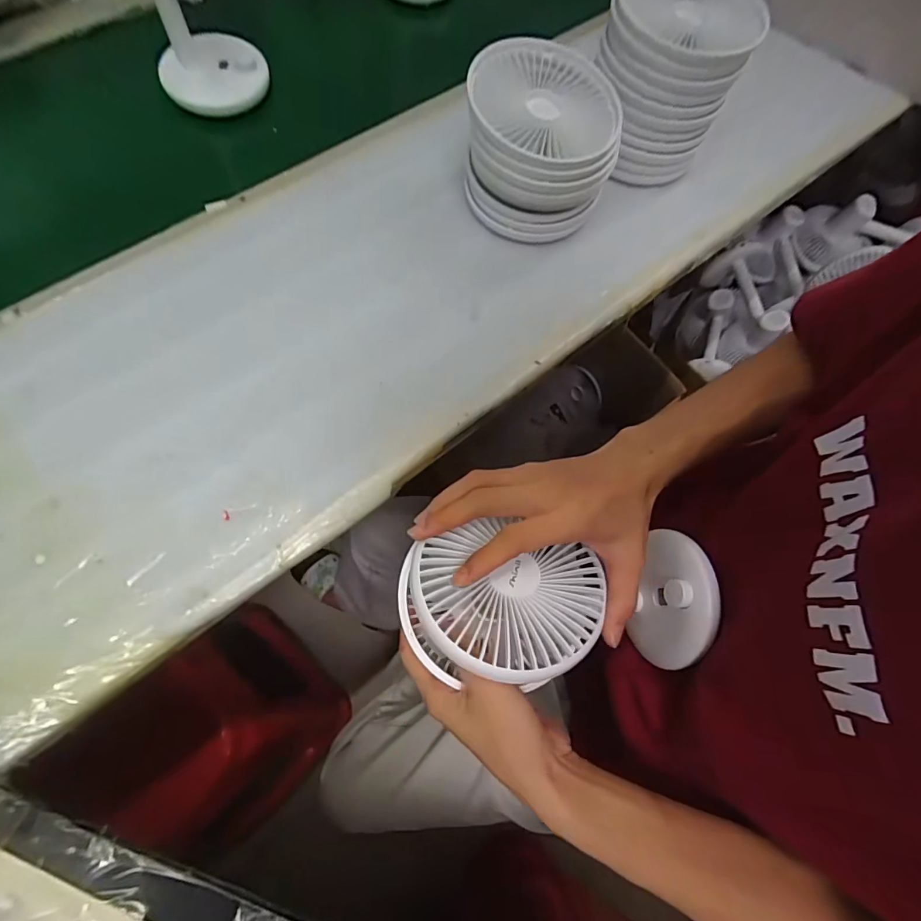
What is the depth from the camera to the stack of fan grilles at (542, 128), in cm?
43.1
